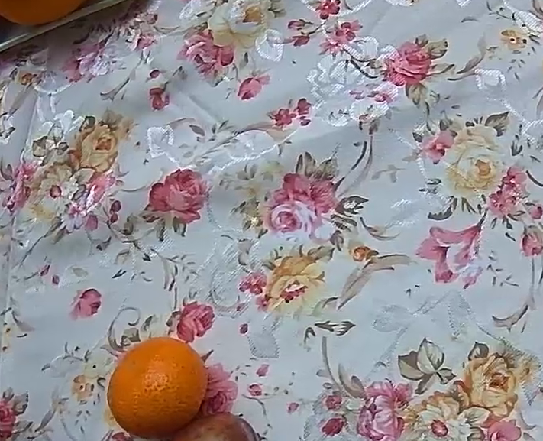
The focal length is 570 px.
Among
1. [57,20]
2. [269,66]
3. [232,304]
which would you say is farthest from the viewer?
[57,20]

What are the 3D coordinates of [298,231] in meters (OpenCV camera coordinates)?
(0.011, 0.004, 0.230)

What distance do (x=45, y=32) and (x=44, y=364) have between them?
0.176 metres

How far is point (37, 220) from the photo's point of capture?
255mm

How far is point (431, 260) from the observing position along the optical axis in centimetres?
21.8

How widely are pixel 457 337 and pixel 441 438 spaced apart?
40 mm

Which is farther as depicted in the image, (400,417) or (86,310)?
(86,310)

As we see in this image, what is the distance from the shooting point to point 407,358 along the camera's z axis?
211 mm

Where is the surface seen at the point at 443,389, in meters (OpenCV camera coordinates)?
(0.067, 0.063, 0.206)

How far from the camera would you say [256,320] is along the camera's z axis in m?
0.225

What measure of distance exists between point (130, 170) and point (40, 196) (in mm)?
49

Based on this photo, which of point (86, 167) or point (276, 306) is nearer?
point (276, 306)

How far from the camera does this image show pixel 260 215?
235mm

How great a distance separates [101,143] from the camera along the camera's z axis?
10.14 inches

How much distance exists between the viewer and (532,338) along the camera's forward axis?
0.204 meters

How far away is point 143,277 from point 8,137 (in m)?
0.111

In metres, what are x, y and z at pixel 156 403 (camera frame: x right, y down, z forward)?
(-0.041, 0.064, 0.192)

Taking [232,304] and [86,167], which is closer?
[232,304]

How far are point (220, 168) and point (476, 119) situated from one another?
0.109m

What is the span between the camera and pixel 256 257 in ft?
0.758

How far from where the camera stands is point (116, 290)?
24.0 centimetres

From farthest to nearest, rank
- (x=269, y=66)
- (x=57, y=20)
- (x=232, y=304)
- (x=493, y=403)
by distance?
1. (x=57, y=20)
2. (x=269, y=66)
3. (x=232, y=304)
4. (x=493, y=403)

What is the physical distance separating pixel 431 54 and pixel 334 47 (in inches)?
1.67
